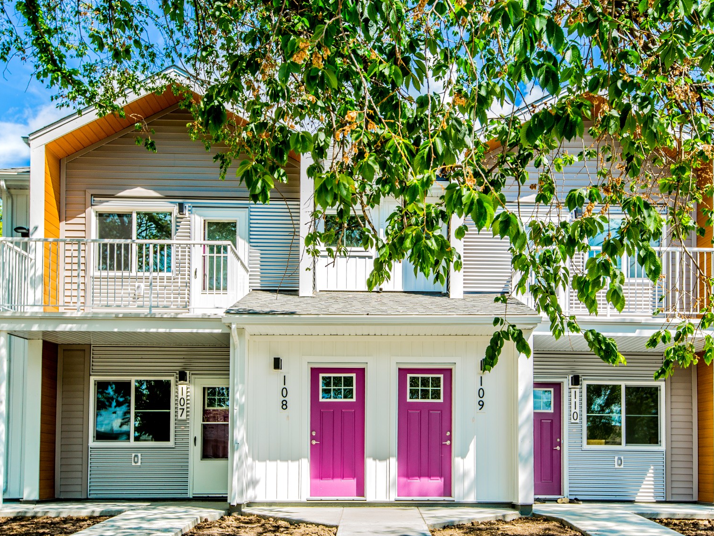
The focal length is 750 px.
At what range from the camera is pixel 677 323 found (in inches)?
405

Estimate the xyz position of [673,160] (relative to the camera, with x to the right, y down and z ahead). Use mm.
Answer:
(3705, -1258, 8719)

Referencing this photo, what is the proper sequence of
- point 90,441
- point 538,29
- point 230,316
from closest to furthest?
point 538,29
point 230,316
point 90,441

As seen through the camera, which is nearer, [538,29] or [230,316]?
[538,29]

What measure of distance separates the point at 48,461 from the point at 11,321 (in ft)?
8.62

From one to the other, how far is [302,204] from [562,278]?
5630mm

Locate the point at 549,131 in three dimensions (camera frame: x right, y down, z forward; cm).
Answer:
(123, -87, 476)

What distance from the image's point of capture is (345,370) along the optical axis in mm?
10890

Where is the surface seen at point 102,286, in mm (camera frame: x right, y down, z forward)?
(-3944, 279, 11745)

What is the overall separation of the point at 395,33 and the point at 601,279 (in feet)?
8.28

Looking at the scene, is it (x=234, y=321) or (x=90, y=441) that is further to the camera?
(x=90, y=441)

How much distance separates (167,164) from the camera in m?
12.2

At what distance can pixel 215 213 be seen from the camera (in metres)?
12.2

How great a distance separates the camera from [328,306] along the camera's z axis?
1050 cm

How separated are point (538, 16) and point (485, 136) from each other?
2566 mm

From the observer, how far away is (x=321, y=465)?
10.7 m

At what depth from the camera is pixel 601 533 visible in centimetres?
844

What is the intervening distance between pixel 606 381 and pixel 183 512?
6891 millimetres

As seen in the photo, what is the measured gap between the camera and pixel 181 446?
474 inches

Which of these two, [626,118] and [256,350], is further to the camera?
[256,350]

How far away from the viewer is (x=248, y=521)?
9.54 m

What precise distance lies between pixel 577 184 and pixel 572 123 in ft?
26.2

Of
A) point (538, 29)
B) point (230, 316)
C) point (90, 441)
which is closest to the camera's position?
point (538, 29)
